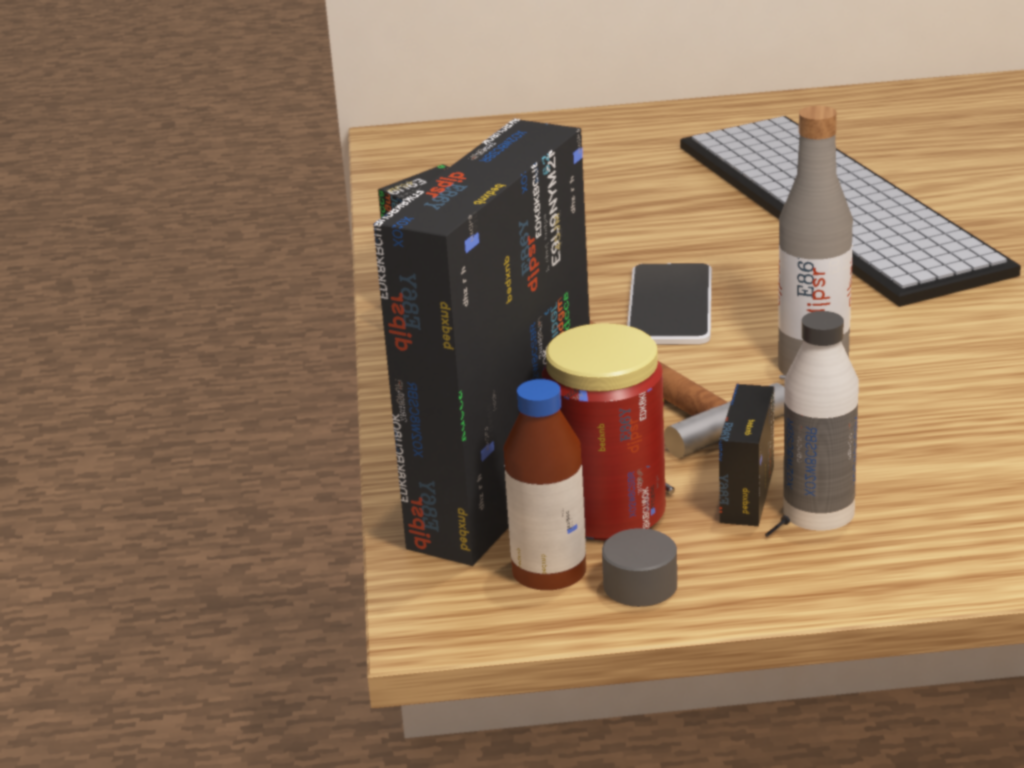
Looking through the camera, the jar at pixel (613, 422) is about 1.42 metres away.
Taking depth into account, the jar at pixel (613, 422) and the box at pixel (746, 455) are 0.11 metres apart.
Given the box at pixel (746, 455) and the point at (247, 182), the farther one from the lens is the point at (247, 182).
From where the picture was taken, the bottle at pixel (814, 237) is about 1.60 metres away.
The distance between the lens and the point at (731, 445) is 1.45 metres.
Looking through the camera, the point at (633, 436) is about 1.43 metres away.
